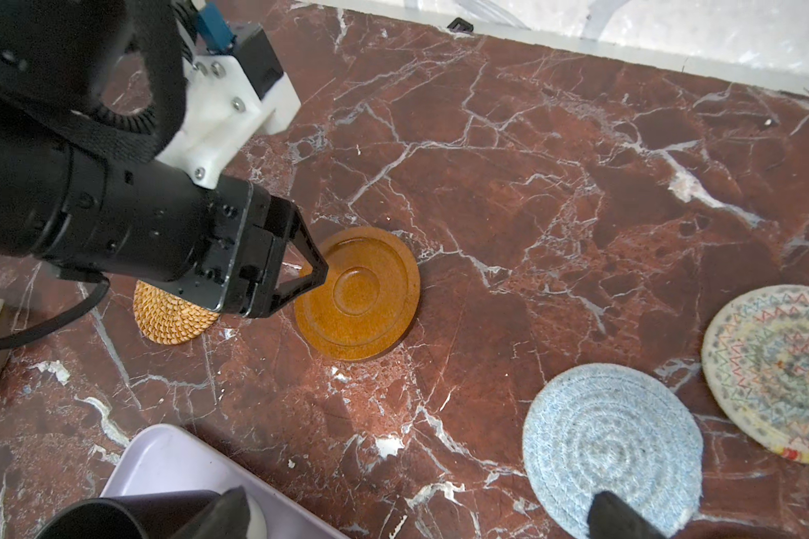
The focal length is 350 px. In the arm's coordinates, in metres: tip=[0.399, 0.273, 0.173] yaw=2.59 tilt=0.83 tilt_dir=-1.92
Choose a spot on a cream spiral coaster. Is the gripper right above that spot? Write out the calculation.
Cream spiral coaster: pixel (806, 372)
Going straight down, the gripper lands at: (458, 464)
Offset right in the picture ≈ 0.219 m
Offset up in the picture ≈ 0.050 m
Picture right, in the arm's axes = (cos(yaw), sin(yaw)) = (cos(2.59), sin(2.59)) = (-0.852, 0.524)
Picture up, in the arm's axes = (-sin(yaw), cos(yaw)) = (-0.524, -0.852)
Move = offset right * picture right + offset up * picture up = 0.219 * (-0.852, 0.524) + 0.050 * (-0.524, -0.852) = (-0.213, 0.072) m
Goal = tip + move = (0.399, 0.273) + (-0.213, 0.072) = (0.186, 0.345) m
Distance to move = sqrt((-0.213)^2 + 0.072^2) = 0.225 m
Lined up (within 0.02 m)? 0.225 >= 0.02, so no
